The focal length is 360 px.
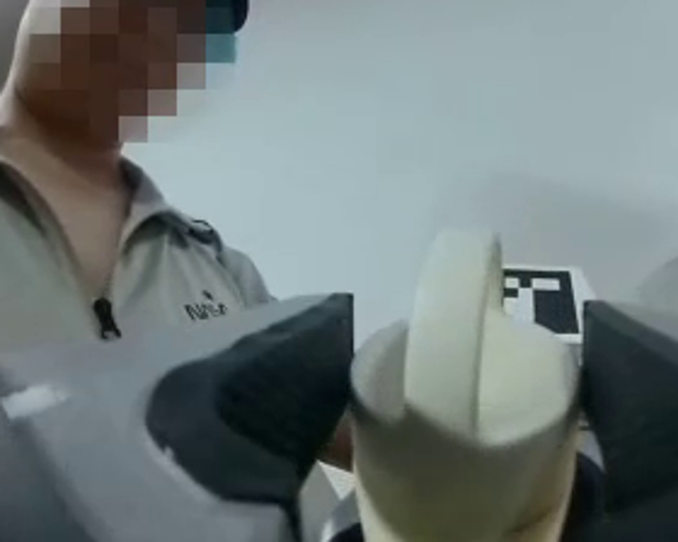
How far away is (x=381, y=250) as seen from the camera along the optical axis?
2.326ft

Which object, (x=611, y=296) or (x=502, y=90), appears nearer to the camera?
(x=611, y=296)

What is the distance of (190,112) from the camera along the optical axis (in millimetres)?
956

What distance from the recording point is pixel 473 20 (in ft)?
2.129

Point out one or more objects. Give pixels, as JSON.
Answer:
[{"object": "lid", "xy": [468, 400]}]

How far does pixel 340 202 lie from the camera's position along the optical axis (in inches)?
29.51

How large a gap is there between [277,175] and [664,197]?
2.615 ft

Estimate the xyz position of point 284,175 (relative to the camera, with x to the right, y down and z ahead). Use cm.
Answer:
(-12.4, -20.0, 80.9)

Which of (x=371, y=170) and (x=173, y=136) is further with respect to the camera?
(x=173, y=136)

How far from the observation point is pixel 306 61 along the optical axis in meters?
0.818

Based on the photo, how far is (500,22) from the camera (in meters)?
0.622

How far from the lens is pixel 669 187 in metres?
0.486

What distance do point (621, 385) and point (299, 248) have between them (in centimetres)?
73.1

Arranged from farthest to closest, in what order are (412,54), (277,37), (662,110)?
(277,37) → (412,54) → (662,110)

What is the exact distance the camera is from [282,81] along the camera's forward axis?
840 mm

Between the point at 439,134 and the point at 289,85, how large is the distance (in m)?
0.403

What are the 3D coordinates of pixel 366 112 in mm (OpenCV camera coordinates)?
(47, -331, 739)

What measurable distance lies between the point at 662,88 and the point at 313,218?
2.571 feet
